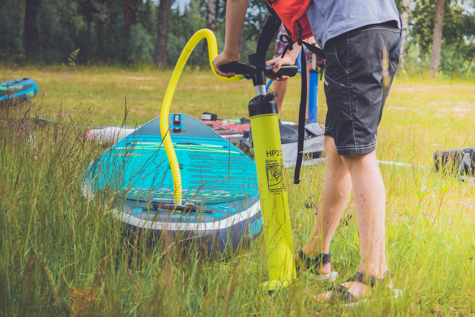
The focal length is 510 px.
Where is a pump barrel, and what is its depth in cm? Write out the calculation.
Position in the image: (273, 196)
Opposite edges: (266, 95), (282, 286)
Span in pixels = sqrt((282 - 266)^2 + (286 - 95)^2) = 192 px
True span: about 56.0 cm
Depth = focal length * true span / span in pixels = 510 * 56.0 / 192 = 148.8 cm
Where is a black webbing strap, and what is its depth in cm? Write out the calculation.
Position in the image: (303, 100)
Opposite edges: (296, 183), (299, 23)
Span in pixels = sqrt((299 - 296)^2 + (183 - 23)^2) = 160 px
True span: about 50.6 cm
Depth = focal length * true span / span in pixels = 510 * 50.6 / 160 = 161.3 cm
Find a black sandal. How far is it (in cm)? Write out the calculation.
Position in the image: (364, 279)
Opposite edges: (330, 297), (391, 279)
Span in pixels = sqrt((391 - 330)^2 + (297 - 279)^2) = 64 px
True span: about 17.7 cm
Depth = focal length * true span / span in pixels = 510 * 17.7 / 64 = 141.0 cm
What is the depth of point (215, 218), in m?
1.706
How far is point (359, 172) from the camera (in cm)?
142.2
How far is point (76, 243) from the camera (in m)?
1.460
